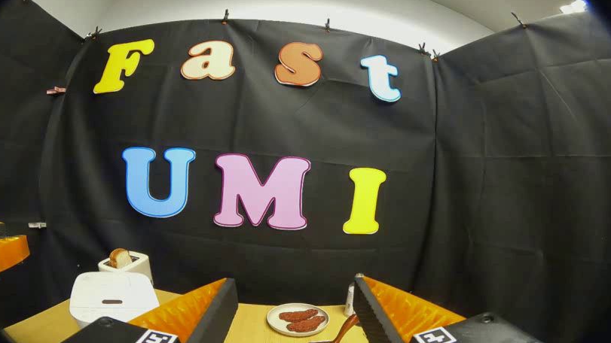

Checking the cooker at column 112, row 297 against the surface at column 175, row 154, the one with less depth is the cooker at column 112, row 297.
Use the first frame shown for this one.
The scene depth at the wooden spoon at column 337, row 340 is 402 millimeters.
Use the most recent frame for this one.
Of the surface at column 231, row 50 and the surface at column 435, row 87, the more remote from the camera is the surface at column 435, row 87.
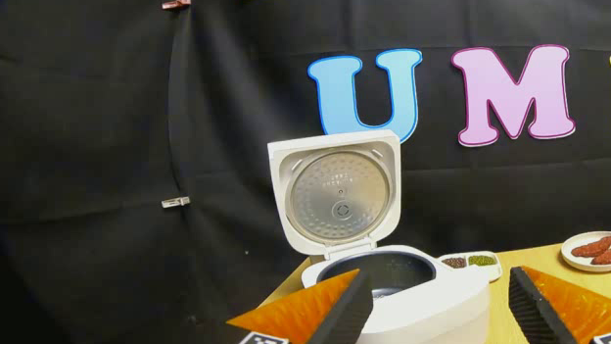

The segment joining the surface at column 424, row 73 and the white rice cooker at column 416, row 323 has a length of 735 millimeters.
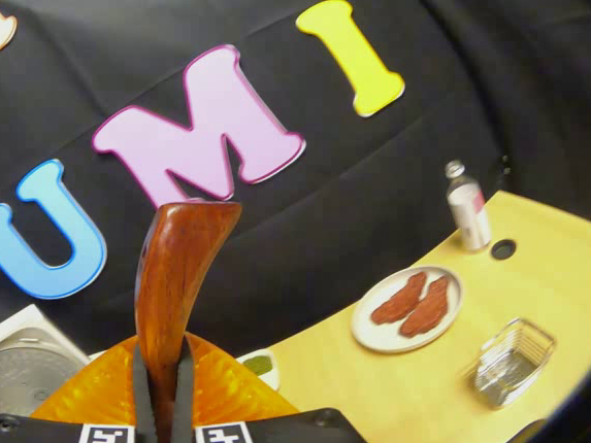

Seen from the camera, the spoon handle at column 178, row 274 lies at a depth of 104 millimeters.
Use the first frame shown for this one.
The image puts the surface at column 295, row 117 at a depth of 961 millimeters.
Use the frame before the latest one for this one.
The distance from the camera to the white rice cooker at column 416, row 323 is 308 millimeters.
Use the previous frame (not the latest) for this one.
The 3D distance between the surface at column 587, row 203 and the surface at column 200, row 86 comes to 1331 millimeters.
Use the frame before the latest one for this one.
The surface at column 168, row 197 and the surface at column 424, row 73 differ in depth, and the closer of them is the surface at column 424, row 73.
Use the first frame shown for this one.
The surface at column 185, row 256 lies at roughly 831 millimeters from the camera.
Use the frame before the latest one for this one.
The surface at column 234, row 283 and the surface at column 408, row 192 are 749 millimeters apart.
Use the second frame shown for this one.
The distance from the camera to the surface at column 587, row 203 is 651 millimeters.
